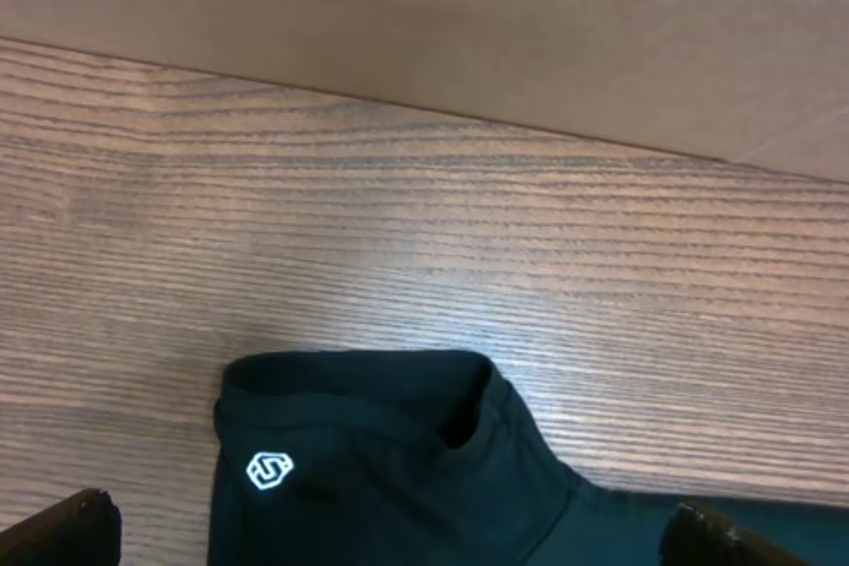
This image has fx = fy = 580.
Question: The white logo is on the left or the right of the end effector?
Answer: Left.

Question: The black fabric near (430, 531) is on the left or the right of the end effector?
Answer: Right.

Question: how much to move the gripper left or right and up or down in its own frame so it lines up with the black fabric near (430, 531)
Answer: Right by 1 inch and down by 5 inches.

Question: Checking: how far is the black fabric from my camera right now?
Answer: Approximately 10 inches.

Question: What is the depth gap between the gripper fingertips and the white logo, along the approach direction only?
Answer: Approximately 5 inches.

